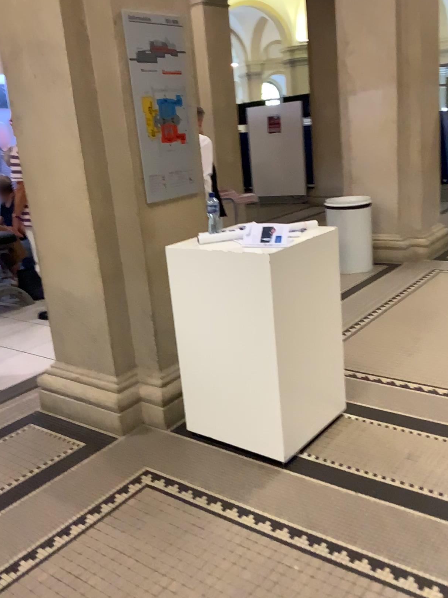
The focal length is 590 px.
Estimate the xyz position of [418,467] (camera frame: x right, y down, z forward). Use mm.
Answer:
(843, 729, 2593)

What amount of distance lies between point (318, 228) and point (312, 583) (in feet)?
4.92

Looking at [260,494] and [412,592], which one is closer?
[412,592]

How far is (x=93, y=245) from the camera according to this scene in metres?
3.00

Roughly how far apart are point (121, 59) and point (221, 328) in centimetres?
138

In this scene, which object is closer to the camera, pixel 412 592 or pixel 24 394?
pixel 412 592

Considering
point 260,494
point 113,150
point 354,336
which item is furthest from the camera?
point 354,336

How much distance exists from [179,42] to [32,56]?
0.75 meters

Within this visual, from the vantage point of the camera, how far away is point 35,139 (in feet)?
9.94

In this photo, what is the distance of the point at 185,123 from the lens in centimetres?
316

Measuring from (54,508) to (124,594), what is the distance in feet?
2.15

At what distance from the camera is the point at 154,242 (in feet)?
10.0

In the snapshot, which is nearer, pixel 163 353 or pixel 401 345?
pixel 163 353

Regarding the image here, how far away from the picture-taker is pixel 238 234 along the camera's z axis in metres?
2.82

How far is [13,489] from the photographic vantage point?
2.74 metres

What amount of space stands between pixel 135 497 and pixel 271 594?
0.81 meters

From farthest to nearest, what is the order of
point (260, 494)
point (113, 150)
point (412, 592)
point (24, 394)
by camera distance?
point (24, 394)
point (113, 150)
point (260, 494)
point (412, 592)

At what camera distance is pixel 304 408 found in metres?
2.80

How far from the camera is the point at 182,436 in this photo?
3.06m

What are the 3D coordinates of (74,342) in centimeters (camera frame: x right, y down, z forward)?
(-84, 24, 331)

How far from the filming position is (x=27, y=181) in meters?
3.16

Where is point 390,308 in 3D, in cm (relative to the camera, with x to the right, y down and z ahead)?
(132, 8, 470)

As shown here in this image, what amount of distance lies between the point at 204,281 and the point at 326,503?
107 cm
